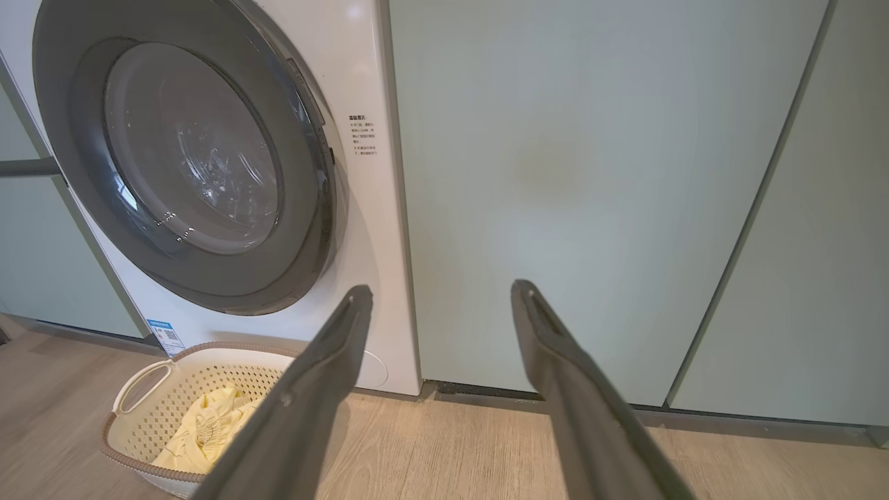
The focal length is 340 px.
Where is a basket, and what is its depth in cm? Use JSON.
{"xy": [214, 365], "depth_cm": 63.6}
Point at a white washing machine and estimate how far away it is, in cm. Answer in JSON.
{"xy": [211, 101], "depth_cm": 43.6}
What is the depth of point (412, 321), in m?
0.558
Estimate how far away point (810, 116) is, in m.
0.323
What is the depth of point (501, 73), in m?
0.358
